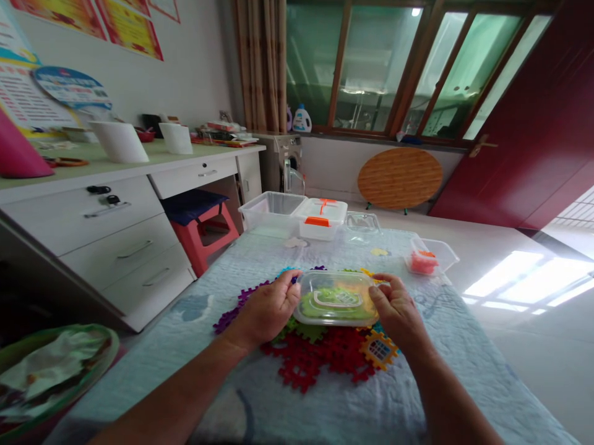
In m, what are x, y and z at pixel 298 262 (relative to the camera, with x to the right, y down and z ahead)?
(0.008, 0.141, 0.518)

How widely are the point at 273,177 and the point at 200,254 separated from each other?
913 millimetres

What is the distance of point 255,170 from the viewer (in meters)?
1.321

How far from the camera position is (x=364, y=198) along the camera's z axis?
2.091 m

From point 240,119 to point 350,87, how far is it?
1.105 meters

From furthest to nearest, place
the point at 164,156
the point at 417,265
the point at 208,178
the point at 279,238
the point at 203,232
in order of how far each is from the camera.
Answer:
the point at 203,232 → the point at 208,178 → the point at 164,156 → the point at 279,238 → the point at 417,265

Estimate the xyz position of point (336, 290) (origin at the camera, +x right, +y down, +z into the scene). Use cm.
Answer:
(7.5, 16.5, 34.9)

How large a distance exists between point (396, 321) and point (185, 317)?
1.193ft

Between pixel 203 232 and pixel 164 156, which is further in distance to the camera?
pixel 203 232

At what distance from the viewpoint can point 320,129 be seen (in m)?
1.914

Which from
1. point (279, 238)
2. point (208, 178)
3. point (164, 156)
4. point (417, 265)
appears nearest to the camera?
point (417, 265)

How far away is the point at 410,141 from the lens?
1.671m

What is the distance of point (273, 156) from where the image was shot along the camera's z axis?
1.428 meters

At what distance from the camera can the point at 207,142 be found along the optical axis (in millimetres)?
1131

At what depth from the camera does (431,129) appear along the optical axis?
1845 millimetres

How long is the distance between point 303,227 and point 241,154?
0.796 meters

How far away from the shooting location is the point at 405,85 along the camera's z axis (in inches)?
57.24

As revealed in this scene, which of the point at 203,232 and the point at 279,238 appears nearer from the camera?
the point at 279,238

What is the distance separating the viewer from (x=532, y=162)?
141.2 centimetres

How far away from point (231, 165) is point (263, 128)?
114.3 centimetres

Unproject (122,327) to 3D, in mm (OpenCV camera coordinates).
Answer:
(-612, 497, 788)

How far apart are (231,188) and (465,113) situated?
2257 millimetres
